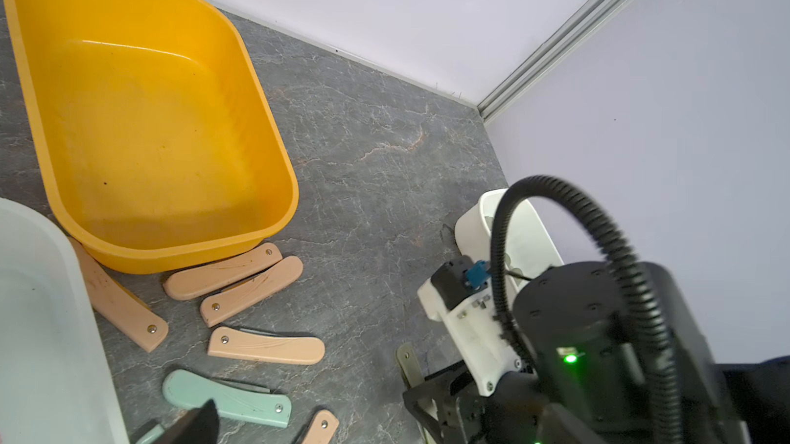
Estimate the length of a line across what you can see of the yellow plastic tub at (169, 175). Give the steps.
Actual span ≈ 17.5 cm
Edge pixels: (32, 131), (257, 79)
Apparent span = √((257 - 32)² + (131 - 79)²) = 231 px
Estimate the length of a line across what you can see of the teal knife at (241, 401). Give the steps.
Actual span ≈ 9.7 cm
Edge pixels: (163, 384), (290, 413)
Apparent span = √((290 - 163)² + (413 - 384)²) = 130 px
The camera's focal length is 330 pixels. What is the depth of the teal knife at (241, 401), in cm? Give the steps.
Distance = focal length · actual span / apparent span = 330 · 9.7 / 130 = 24.6 cm
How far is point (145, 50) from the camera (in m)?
0.333
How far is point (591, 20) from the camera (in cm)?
61.4
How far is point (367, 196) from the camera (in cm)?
43.7
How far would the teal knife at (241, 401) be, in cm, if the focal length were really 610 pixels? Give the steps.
Distance = focal length · actual span / apparent span = 610 · 9.7 / 130 = 45.5 cm
